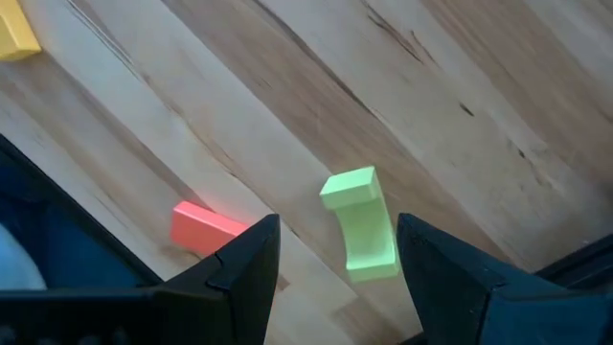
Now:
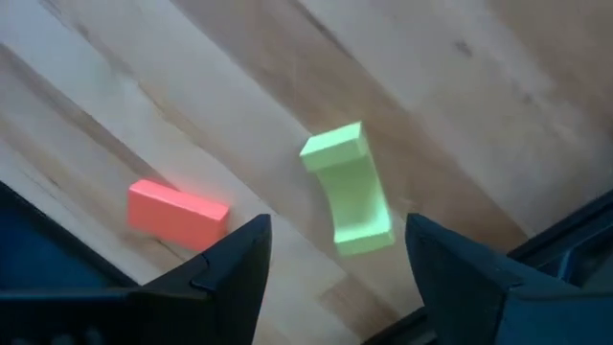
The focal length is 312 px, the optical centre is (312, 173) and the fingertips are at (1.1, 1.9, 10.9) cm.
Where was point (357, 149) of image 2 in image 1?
[370, 192]
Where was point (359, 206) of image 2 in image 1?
[370, 241]
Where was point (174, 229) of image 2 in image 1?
[209, 245]
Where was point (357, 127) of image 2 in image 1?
[371, 172]
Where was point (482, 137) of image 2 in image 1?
[481, 184]
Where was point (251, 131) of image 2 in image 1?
[280, 167]
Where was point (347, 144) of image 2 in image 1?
[360, 188]
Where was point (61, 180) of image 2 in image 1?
[117, 197]
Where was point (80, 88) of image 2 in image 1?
[141, 126]
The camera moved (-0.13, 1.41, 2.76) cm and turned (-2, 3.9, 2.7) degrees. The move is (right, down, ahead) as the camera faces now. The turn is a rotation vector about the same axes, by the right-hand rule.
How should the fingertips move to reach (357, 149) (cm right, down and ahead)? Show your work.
Same point in image 1: (370, 192)
Lens distortion: small
Corrected for the turn = (370, 192) rotated by (2, -3.9, -2.7) degrees = (349, 179)
Shift in y = 179 - 149 = 30 px
Pixels from centre = 179 - 173 = 6 px
Depth = (focal length * move down - pixels from centre * move ahead) / shift = (312 * 1.41 - 6 * 2.76) / 30 = (439.92 - 16.56) / 30 = 423.36 / 30 = 14.1 cm
Right of the camera = (x - centre x) * depth / focal length = (357 - 312) * 14.1 / 312 = 2.0 cm
Down from the camera = (y - centre y) * depth / focal length = (149 - 173) * 14.1 / 312 = -1.1 cm
Offset = (right, down, depth) - fingertips = (2.0, -1.1, 14.1) - (1.1, 1.9, 10.9) = (0.9, -3.0, 3.2) cm
Would the fingertips close on that exact spot? no
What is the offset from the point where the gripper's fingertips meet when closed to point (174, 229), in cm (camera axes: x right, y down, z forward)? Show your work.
Same point in image 1: (209, 245)
Lens distortion: small
Corrected for the turn = (209, 245) rotated by (2, -3.9, -2.7) degrees = (189, 241)
Shift in x = 189 - 174 = 15 px
Pixels from centre = 189 - 312 = -123 px
Depth = (focal length * move right - pixels from centre * move ahead) / shift = (312 * (-0.13) - (-123) * 2.76) / 15 = (-40.56 - (-339.48)) / 15 = 298.92 / 15 = 19.9 cm
Right of the camera = (x - centre x) * depth / focal length = (174 - 312) * 19.9 / 312 = -8.8 cm
Down from the camera = (y - centre y) * depth / focal length = (229 - 173) * 19.9 / 312 = 3.6 cm
Offset = (right, down, depth) - fingertips = (-8.8, 3.6, 19.9) - (1.1, 1.9, 10.9) = (-9.9, 1.7, 9.0) cm
Would the fingertips close on that exact spot? no
